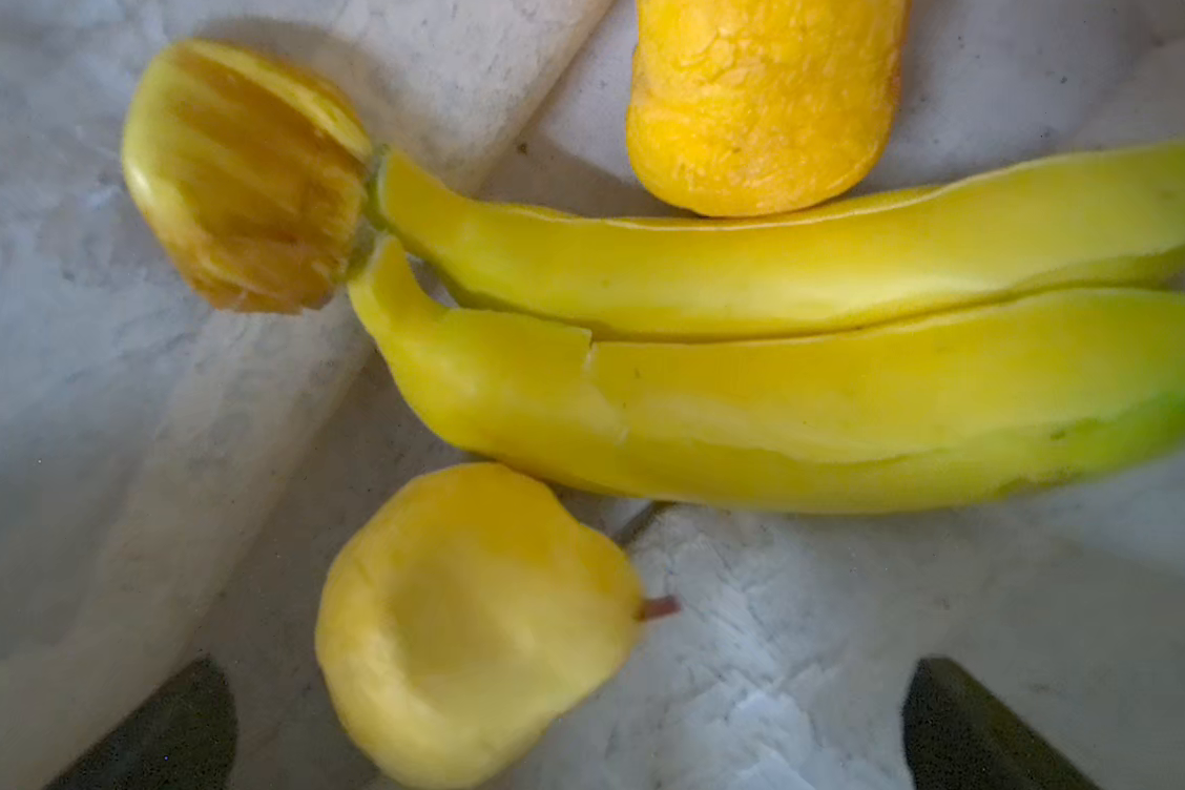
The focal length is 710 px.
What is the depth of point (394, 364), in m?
0.132
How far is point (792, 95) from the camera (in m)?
0.131
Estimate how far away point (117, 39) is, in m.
0.096
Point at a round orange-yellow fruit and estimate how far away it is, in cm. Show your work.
Location: (765, 45)
Edges: (637, 38), (903, 62)
Size in pixels = sqrt((903 - 637)**2 + (62 - 38)**2) = 267 px
Real size ~ 5.1 cm
Depth = focal length * real size / size in pixels = 710 * 5.1 / 267 = 13.6 cm
